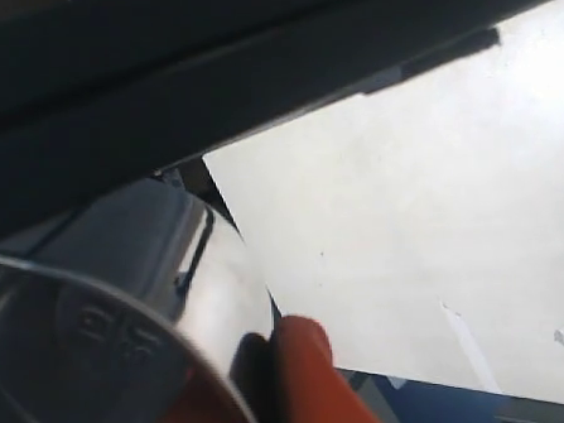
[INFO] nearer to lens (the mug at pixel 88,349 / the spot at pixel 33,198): spot at pixel 33,198
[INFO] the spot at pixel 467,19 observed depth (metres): 0.095
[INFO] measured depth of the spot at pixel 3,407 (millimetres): 134
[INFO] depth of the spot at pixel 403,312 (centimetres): 52.9
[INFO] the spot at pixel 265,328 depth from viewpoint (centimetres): 11.1
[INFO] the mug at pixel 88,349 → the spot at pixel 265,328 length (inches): 1.8
